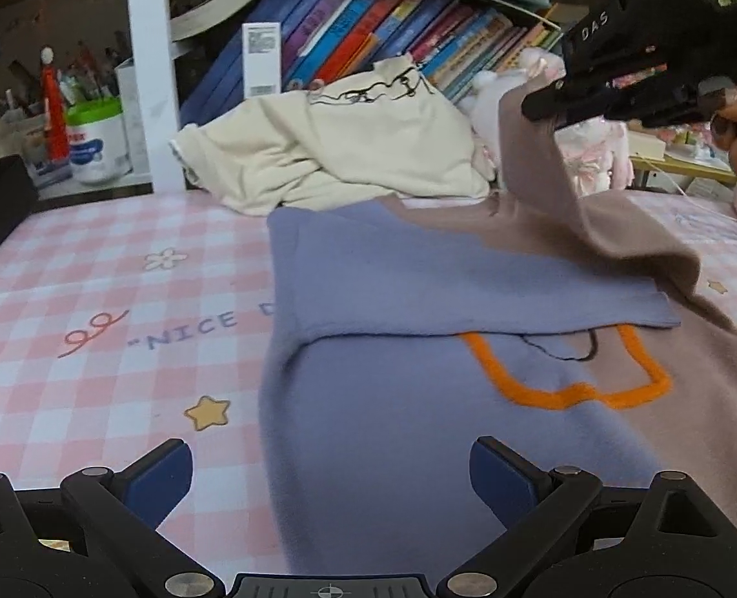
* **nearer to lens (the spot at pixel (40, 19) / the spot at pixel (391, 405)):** spot at pixel (391, 405)
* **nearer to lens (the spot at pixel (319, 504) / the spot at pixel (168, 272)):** spot at pixel (319, 504)
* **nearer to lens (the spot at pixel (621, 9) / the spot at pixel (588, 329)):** spot at pixel (621, 9)
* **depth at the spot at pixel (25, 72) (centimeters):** 52.3
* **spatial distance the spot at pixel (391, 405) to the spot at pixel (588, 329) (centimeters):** 16.1
